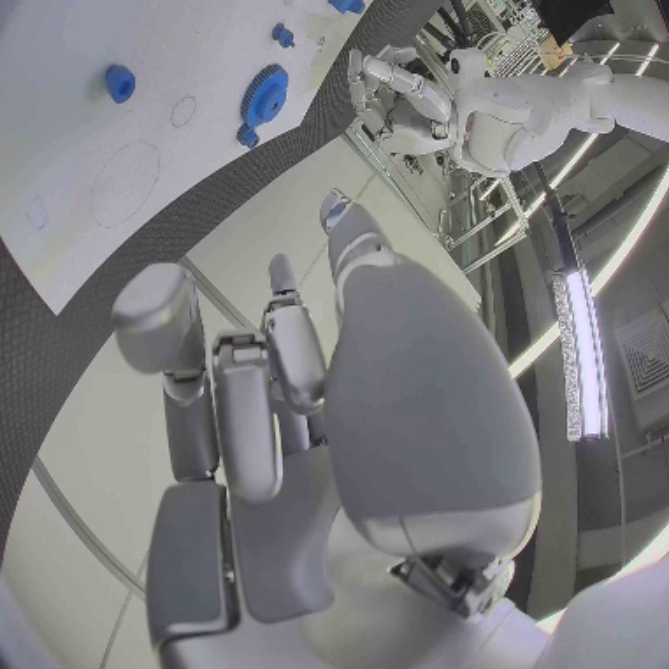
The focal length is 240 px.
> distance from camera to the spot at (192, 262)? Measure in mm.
936 mm
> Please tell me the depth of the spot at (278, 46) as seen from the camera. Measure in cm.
15.1 cm
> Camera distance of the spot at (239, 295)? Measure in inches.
40.2 in
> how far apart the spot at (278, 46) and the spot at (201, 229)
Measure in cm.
23.5 cm
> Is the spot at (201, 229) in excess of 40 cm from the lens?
no
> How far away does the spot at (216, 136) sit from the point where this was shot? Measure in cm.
18.8 cm
